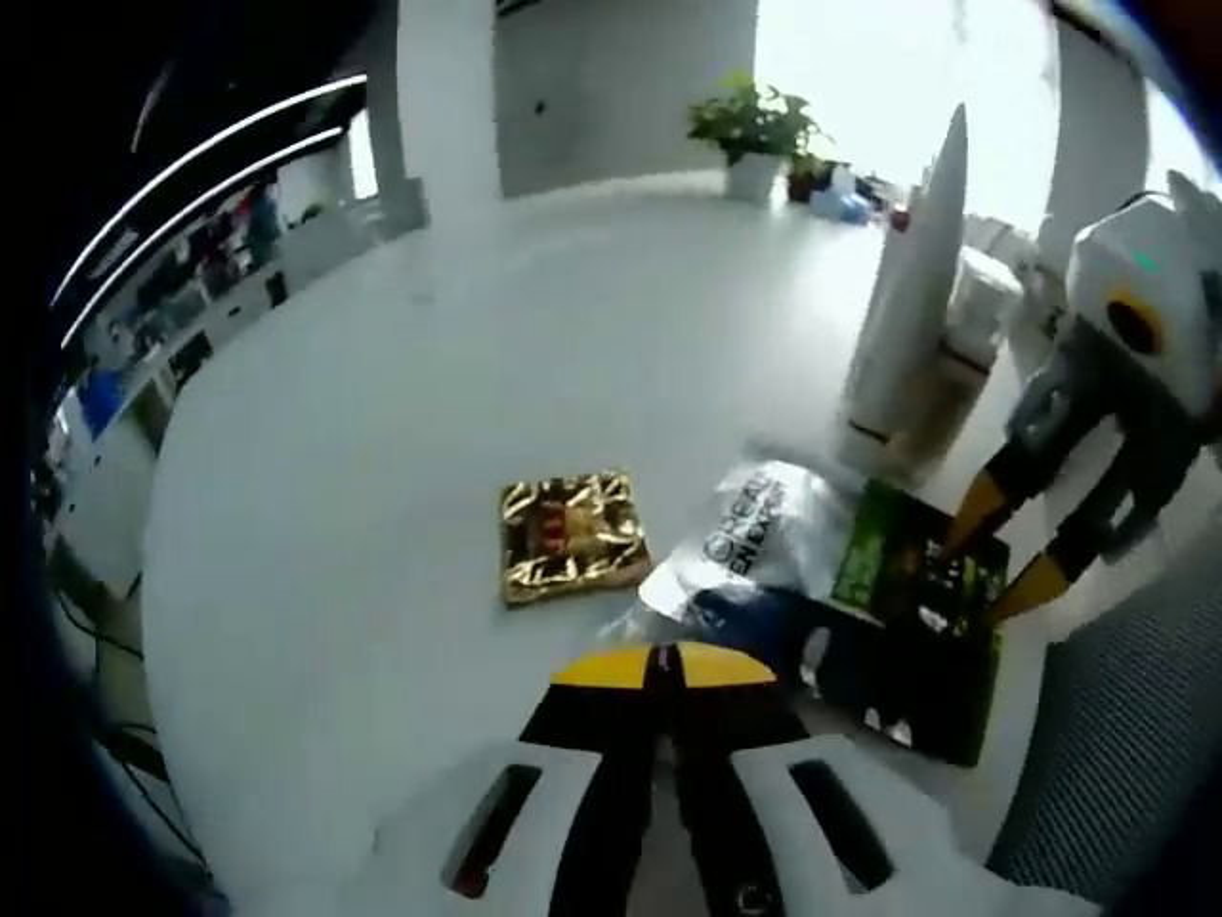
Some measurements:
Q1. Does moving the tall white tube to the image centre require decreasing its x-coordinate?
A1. yes

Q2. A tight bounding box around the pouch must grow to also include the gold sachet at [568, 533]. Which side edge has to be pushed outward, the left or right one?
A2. left

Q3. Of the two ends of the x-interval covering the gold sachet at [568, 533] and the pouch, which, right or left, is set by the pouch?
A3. right

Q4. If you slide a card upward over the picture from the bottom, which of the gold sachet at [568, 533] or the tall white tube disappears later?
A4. the tall white tube

